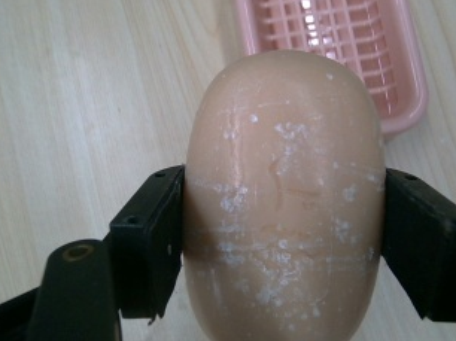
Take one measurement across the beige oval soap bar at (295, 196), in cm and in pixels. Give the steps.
Actual size ≈ 5.0 cm
Endpoints: (184, 196), (383, 196)
Apparent size = 383 - 184 = 199 px
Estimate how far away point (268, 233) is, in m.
0.071
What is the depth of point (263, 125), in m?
0.074
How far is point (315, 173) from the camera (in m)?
0.072
